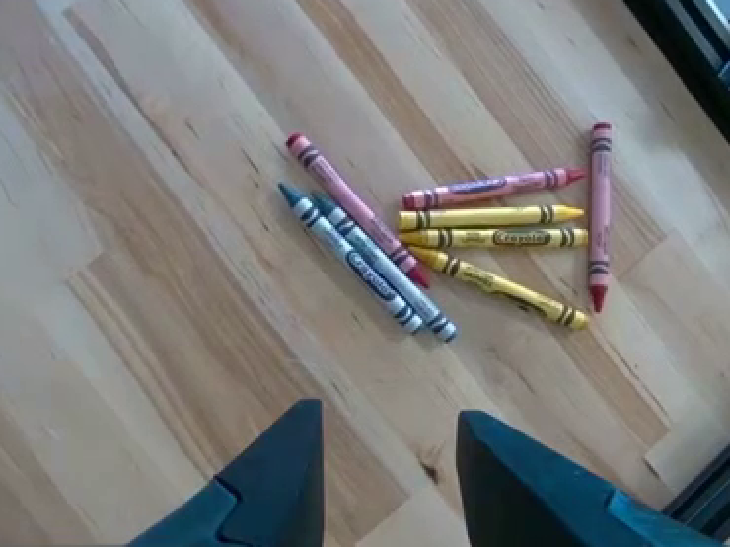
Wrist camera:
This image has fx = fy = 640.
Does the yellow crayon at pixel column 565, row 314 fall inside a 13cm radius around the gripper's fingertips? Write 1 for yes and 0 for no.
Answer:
0
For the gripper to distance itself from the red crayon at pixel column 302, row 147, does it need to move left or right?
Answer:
Right.
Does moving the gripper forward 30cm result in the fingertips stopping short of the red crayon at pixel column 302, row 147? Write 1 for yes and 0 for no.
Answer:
0
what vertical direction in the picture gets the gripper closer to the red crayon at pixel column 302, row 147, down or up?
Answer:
Up.
